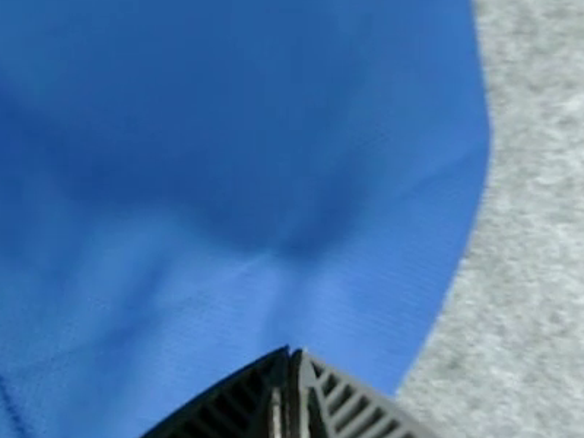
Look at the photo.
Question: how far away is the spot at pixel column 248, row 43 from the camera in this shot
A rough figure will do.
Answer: 16 centimetres

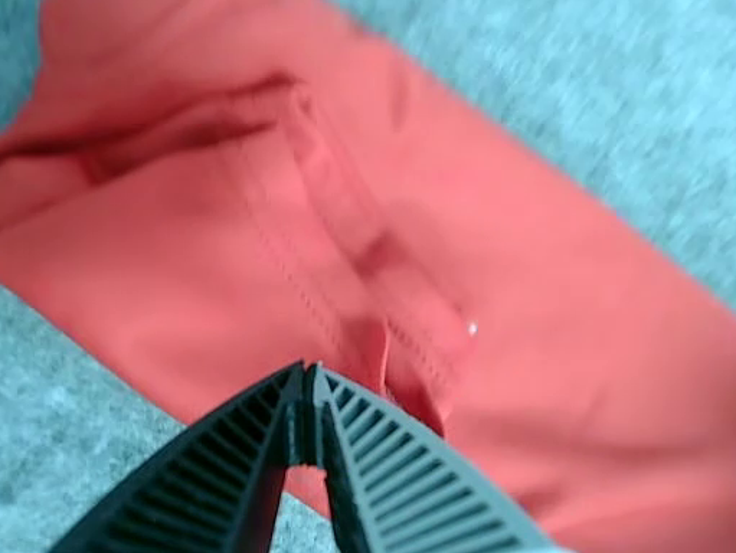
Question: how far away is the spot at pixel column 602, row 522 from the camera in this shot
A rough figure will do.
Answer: 20 centimetres

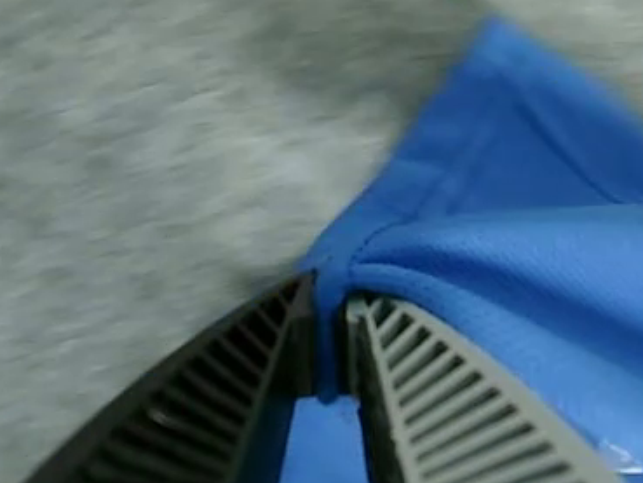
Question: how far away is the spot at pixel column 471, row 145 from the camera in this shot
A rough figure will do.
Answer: 23 centimetres

